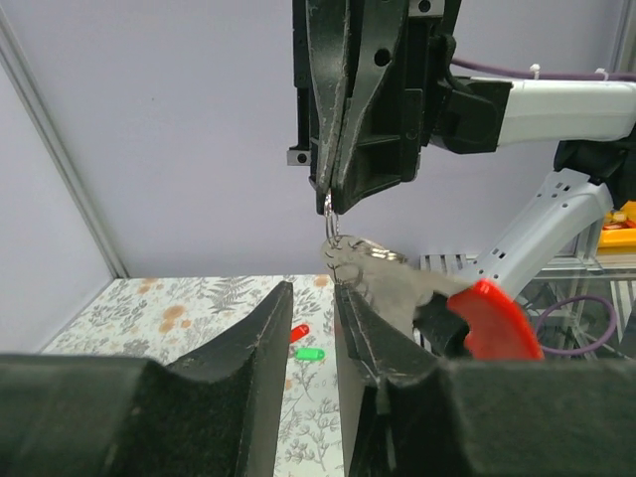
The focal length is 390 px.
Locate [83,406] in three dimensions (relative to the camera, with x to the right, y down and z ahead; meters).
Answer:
(-0.019, 0.013, 0.031)

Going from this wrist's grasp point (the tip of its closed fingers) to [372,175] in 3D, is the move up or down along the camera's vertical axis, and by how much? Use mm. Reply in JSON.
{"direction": "up", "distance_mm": 55}

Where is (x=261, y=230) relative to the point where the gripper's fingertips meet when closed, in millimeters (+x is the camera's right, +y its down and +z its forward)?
(-124, -48, 695)

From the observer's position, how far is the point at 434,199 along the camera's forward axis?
74.4cm

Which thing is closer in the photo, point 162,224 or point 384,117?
point 384,117

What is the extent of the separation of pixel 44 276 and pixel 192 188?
34.9cm

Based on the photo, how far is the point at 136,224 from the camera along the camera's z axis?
89.5cm

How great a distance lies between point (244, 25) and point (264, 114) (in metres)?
0.15

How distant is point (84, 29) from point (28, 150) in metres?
0.27

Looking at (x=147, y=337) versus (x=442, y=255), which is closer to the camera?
(x=147, y=337)

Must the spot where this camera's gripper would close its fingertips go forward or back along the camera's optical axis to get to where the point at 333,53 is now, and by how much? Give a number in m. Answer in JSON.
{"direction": "forward", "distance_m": 0.035}

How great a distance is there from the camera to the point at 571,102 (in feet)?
1.15

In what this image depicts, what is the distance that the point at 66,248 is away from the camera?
837 mm

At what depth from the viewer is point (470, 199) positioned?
732mm

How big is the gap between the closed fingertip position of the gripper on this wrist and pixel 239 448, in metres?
0.09

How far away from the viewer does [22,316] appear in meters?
0.73

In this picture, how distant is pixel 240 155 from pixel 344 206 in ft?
2.12

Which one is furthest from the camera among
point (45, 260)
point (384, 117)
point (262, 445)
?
point (45, 260)

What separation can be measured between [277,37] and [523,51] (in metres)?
0.39

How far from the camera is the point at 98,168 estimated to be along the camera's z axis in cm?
83.1

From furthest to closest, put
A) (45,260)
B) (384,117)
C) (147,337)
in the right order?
(45,260) → (147,337) → (384,117)

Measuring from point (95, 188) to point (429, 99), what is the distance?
817 mm

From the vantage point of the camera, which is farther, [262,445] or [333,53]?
[333,53]

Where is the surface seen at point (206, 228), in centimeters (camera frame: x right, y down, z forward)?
(-25.6, -3.5, 86.6)

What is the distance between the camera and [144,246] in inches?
36.42

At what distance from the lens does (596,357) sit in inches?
21.30

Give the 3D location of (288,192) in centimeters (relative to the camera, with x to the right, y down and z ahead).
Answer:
(-6.4, -10.4, 78.6)
